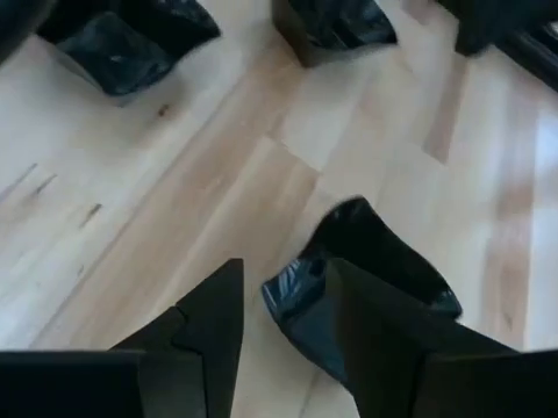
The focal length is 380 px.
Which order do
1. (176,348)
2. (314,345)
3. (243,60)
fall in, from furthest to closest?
(243,60) > (314,345) > (176,348)

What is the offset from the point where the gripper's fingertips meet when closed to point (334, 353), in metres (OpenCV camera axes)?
(0.021, 0.043, 0.054)

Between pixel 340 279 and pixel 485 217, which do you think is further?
pixel 485 217

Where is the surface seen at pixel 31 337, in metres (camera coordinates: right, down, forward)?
(-0.100, 0.052, 0.144)

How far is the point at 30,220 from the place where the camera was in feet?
0.529

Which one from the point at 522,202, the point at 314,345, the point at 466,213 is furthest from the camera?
the point at 522,202

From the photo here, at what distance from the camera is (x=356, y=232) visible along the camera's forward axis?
0.651 ft

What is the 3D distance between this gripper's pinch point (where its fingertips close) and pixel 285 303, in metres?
0.063

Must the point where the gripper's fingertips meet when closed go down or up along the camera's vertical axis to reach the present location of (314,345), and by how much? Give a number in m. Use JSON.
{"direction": "down", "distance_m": 0.039}

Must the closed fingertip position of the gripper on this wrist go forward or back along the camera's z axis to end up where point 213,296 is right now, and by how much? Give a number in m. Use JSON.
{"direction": "back", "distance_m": 0.031}

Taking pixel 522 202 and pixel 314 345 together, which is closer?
pixel 314 345

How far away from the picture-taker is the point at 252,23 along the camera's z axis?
0.276 metres

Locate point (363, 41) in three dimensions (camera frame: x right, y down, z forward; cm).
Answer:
(6.1, -12.2, 27.8)

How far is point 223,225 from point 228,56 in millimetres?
124

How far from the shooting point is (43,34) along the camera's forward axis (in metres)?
0.185

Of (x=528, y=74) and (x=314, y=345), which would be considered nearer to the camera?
(x=314, y=345)

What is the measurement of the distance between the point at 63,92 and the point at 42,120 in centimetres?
2.1

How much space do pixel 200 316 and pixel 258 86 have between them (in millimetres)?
209

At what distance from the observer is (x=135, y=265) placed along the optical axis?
0.566 ft

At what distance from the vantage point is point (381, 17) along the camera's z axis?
11.23 inches

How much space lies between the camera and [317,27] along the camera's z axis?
274mm

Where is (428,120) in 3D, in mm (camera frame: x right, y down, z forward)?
(120, -72, 312)

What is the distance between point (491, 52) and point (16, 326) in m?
0.466

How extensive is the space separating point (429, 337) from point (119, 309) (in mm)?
139

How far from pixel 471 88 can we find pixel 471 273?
0.189m

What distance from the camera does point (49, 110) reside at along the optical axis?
186 millimetres

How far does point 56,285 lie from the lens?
155 millimetres
